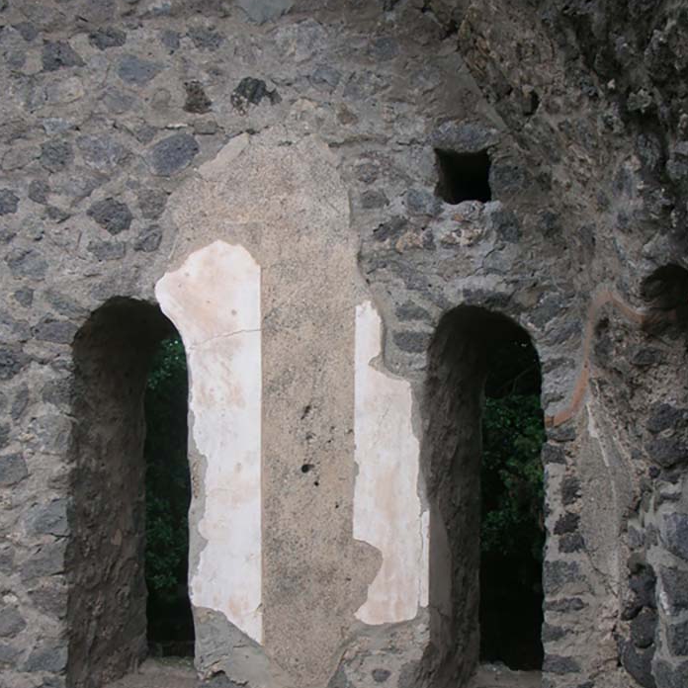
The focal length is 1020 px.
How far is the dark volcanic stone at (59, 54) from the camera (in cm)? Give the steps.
Edge pixels: (41, 59), (81, 59)
Actual size ≈ 16.3 cm
Size in pixels = 81 − 41 = 40 px
Depth = focal length × actual size / size in pixels = 1020 × 16.3 / 40 = 415.6 cm
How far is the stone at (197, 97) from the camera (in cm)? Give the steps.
Edge pixels: (197, 81), (197, 114)
Actual size ≈ 13.3 cm
Size in pixels = 114 − 81 = 33 px
Depth = focal length × actual size / size in pixels = 1020 × 13.3 / 33 = 411.1 cm
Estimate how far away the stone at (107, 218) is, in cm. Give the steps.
Edge pixels: (97, 201), (128, 229)
Actual size ≈ 15.5 cm
Size in pixels = √((128 − 97)² + (229 − 201)²) = 42 px
Depth = focal length × actual size / size in pixels = 1020 × 15.5 / 42 = 376.4 cm
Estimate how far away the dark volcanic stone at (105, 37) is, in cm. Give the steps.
Edge pixels: (90, 41), (125, 34)
Actual size ≈ 12.5 cm
Size in pixels = √((125 − 90)² + (41 − 34)²) = 36 px
Depth = focal length × actual size / size in pixels = 1020 × 12.5 / 36 = 354.2 cm
